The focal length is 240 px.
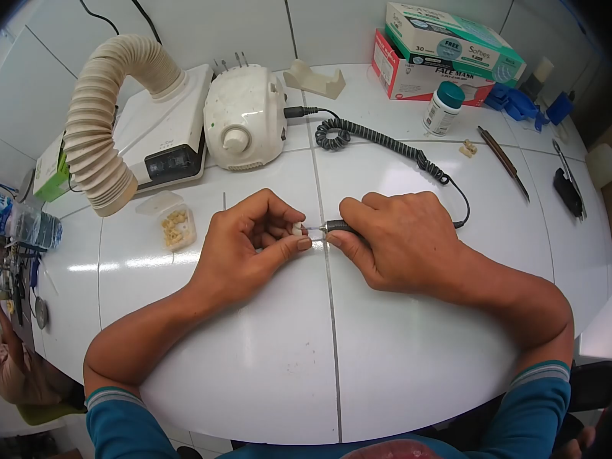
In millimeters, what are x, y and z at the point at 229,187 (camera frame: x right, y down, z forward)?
(-103, -57, 304)

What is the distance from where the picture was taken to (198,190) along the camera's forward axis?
0.306m

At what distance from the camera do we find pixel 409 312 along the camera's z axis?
242 millimetres

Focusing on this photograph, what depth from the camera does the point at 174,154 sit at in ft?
0.832

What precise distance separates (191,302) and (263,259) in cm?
8.6

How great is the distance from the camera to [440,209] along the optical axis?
20.9cm

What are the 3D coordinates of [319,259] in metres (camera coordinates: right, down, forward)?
(0.015, 0.035, 0.271)

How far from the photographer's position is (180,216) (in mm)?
292

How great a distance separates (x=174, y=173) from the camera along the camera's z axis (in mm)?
269

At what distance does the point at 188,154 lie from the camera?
25.9 cm

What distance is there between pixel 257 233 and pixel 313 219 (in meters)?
0.069

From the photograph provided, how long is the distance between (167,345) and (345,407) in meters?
0.235

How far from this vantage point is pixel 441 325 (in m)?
0.233

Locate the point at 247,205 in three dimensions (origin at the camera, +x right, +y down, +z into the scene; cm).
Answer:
(-5.5, -2.3, 21.7)

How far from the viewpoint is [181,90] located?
27.0cm

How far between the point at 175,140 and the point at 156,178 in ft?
0.199

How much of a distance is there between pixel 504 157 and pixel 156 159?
1.733 ft

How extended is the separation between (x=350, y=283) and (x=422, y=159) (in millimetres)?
187
